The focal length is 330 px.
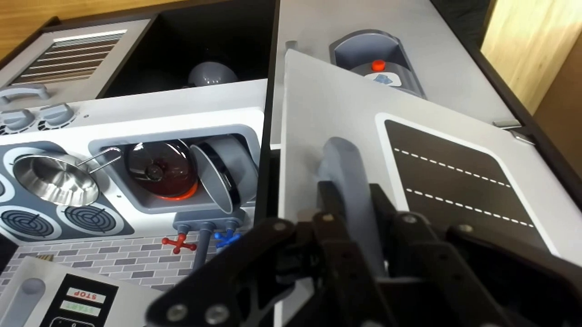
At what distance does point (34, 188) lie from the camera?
0.542 meters

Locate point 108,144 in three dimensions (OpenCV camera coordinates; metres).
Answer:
(-0.266, -0.031, 0.489)

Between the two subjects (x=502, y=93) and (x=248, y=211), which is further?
(x=248, y=211)

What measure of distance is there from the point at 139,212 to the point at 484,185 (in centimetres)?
56.1

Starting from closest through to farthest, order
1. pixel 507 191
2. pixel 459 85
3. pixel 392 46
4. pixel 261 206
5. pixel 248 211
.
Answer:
pixel 507 191, pixel 261 206, pixel 459 85, pixel 392 46, pixel 248 211

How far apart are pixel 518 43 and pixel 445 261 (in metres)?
0.641

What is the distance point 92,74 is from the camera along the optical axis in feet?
2.099

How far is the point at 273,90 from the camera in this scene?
0.472m

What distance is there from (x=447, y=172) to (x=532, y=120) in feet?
0.690

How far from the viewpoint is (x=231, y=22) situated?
0.823 meters

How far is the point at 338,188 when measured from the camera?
0.516 feet

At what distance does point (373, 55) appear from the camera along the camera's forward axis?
0.518 metres

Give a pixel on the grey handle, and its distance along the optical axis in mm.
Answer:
[341,152], 170 mm

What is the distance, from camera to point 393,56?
51.1 cm

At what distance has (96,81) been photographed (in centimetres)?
61.7

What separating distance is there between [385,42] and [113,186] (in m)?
0.500

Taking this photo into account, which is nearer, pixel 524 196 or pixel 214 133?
pixel 524 196

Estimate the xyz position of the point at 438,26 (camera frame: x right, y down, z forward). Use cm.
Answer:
(24.6, -23.2, 55.6)
